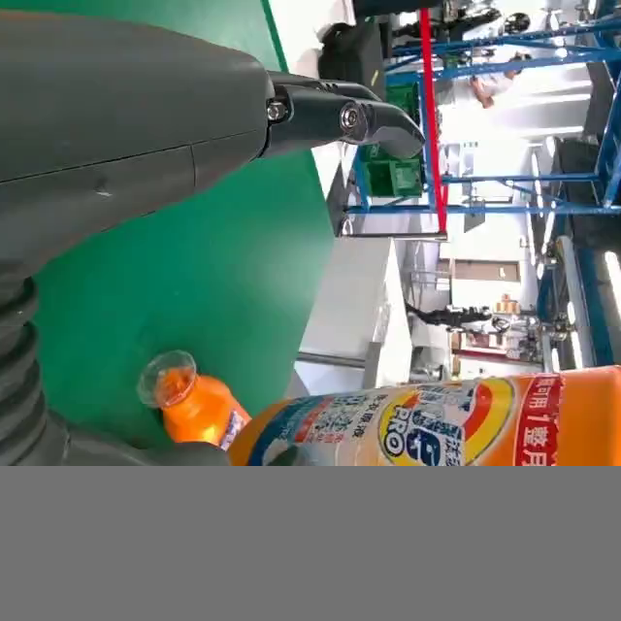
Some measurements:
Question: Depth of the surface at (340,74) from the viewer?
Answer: ~88 centimetres

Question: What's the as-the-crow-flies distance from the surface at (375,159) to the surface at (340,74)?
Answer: ~199 centimetres

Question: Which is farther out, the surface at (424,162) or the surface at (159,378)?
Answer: the surface at (424,162)

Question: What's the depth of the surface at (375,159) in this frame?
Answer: ~283 centimetres

